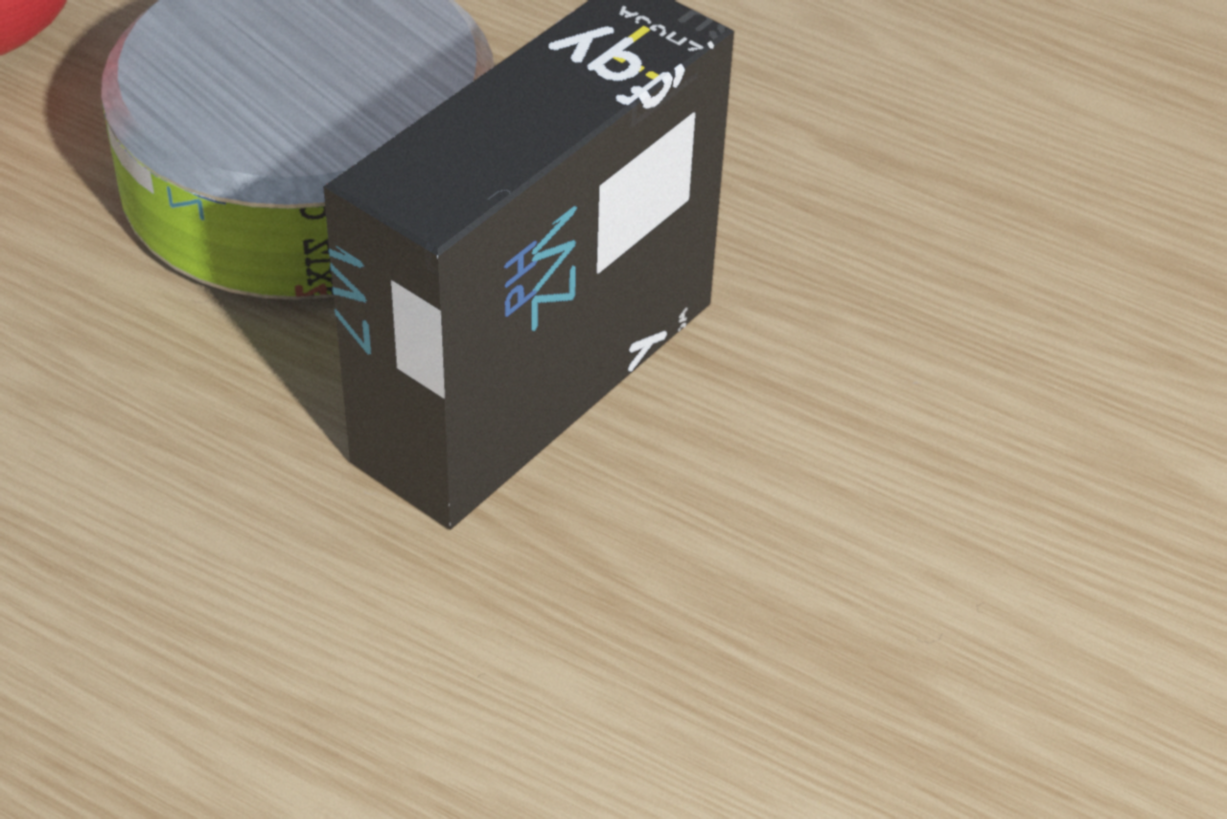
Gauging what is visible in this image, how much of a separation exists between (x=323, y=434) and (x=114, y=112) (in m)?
0.084

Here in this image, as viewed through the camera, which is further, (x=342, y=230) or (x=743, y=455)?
(x=743, y=455)

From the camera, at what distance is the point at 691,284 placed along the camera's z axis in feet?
1.443

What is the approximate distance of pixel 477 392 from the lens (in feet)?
1.276

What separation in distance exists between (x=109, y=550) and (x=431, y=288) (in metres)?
0.092

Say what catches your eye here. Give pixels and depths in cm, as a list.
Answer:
- can [268,123]: 43.7 cm

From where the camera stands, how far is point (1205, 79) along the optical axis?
0.513 m

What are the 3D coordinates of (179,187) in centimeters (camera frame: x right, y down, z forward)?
(-8.9, -4.6, 43.0)

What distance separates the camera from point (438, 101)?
17.45 inches

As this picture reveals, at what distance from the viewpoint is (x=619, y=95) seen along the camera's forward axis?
1.258 feet

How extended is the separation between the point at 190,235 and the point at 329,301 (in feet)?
0.108

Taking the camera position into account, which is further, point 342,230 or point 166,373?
point 166,373

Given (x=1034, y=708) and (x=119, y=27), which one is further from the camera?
(x=119, y=27)

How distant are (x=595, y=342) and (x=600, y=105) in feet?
0.182

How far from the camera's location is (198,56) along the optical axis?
0.451 meters

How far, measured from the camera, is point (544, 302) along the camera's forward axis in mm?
392

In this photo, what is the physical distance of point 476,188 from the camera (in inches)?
14.37

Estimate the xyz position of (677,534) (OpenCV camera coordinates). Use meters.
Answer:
(0.013, 0.025, 0.410)
